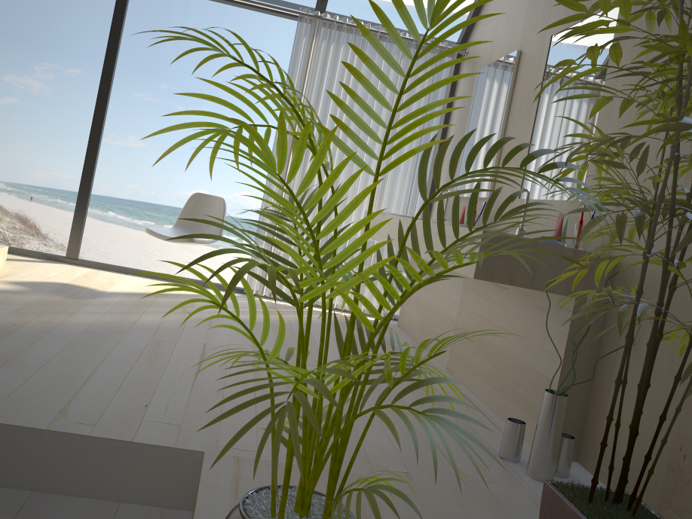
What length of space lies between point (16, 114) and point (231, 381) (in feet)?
41.7

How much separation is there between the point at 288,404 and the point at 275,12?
425cm

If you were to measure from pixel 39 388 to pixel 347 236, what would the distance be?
5.04ft

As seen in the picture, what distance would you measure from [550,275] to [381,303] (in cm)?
151

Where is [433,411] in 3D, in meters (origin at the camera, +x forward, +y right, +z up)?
(1.14, 0.15, -0.26)

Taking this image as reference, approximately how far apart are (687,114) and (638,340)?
4.13 ft

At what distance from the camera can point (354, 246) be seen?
109 cm

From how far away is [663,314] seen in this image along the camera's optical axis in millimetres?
1366

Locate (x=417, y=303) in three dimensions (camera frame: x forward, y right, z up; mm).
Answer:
(4457, 477, -292)

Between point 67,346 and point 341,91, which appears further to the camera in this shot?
point 341,91

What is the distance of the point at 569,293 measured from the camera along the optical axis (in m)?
2.47

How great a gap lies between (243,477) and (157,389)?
70 cm

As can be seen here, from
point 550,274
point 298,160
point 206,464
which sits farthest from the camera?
point 550,274

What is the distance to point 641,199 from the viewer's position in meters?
1.41

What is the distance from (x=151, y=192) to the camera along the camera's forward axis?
14559mm

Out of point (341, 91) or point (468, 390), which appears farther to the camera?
point (341, 91)

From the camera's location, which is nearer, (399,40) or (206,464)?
(399,40)

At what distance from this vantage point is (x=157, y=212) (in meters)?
14.6

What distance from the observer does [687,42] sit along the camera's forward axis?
1118 mm

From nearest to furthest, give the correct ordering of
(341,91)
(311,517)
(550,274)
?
(311,517) < (550,274) < (341,91)

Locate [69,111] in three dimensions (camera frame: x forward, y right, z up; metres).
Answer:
(13.74, -5.78, 3.09)

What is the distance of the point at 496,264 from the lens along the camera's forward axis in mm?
2415

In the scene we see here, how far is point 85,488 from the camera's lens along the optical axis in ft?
6.19
